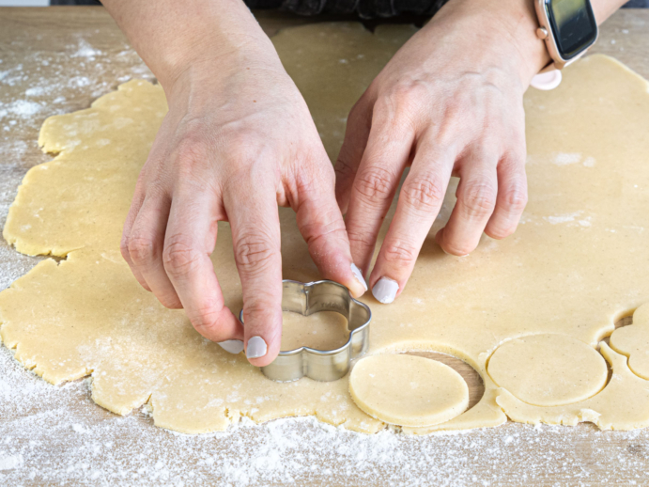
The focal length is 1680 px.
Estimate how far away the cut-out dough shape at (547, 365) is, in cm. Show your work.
Edge pixels: (487, 370), (607, 370)
Real span ≈ 5.0 cm
Span in the image = 607 - 487 = 120 px
Depth = focal length × real span / span in the image = 1680 × 5.0 / 120 = 70.0 cm
